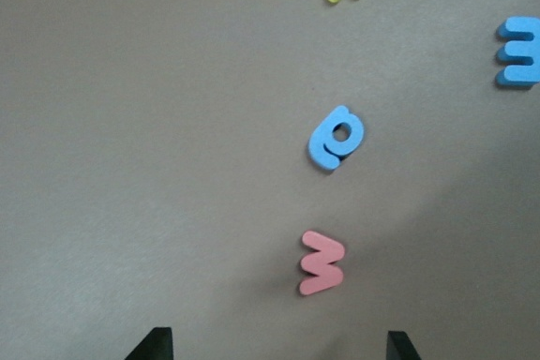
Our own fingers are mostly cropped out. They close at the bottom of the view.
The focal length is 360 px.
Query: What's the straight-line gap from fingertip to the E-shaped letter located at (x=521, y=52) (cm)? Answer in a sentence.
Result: The E-shaped letter located at (x=521, y=52) lies roughly 20.7 centimeters from the fingertips.
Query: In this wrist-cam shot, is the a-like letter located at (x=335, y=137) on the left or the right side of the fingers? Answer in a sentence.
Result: From the hand's current position, the a-like letter located at (x=335, y=137) is to the right.
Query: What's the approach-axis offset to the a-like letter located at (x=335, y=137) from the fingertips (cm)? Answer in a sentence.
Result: The along-axis distance from the fingertips to the a-like letter located at (x=335, y=137) works out to 5.3 centimeters.
